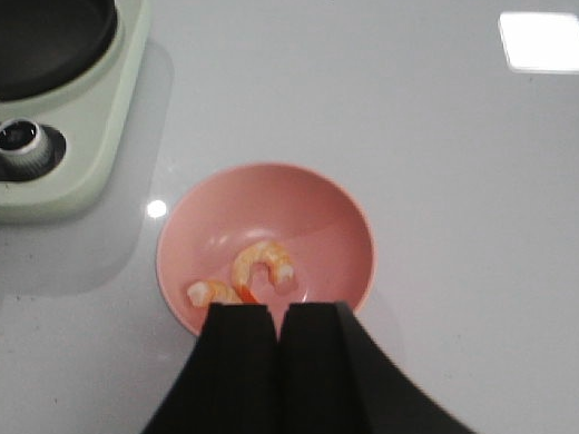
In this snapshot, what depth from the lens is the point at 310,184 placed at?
0.374 metres

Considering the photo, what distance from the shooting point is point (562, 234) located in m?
0.420

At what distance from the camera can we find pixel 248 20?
538mm

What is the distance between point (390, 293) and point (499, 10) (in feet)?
1.086

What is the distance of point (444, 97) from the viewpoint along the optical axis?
48.8cm

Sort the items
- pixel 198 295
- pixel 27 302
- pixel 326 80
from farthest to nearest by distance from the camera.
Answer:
pixel 326 80 → pixel 27 302 → pixel 198 295

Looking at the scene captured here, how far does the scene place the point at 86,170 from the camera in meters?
0.370

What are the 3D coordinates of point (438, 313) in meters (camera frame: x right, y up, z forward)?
(0.102, -0.066, 0.386)

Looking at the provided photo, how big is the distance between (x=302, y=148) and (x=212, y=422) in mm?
391

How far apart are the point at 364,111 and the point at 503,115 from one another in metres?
0.118

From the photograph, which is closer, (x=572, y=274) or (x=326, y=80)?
(x=572, y=274)

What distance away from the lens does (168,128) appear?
466 millimetres

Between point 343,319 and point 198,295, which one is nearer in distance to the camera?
point 343,319

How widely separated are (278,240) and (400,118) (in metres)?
0.166

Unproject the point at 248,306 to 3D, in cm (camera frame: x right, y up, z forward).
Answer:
(-0.8, -1.8, 11.0)

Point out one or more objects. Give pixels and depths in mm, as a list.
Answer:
- pink bowl [334,222]: 373 mm

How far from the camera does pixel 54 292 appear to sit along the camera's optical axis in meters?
0.389

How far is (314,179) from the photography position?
37.2 centimetres
